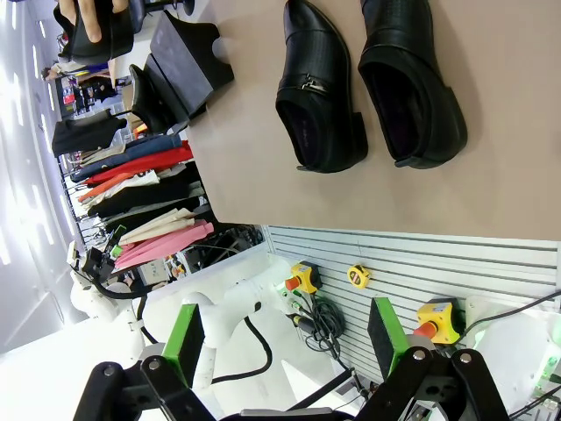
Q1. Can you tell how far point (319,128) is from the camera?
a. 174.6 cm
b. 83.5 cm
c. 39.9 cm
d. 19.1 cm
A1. c. 39.9 cm

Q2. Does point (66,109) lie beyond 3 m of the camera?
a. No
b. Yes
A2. b. Yes

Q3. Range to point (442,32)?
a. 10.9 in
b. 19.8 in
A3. a. 10.9 in

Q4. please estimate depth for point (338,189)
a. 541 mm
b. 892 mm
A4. a. 541 mm

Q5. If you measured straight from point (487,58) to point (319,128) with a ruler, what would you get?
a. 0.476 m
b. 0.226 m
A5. b. 0.226 m

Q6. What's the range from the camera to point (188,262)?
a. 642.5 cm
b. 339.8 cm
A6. b. 339.8 cm

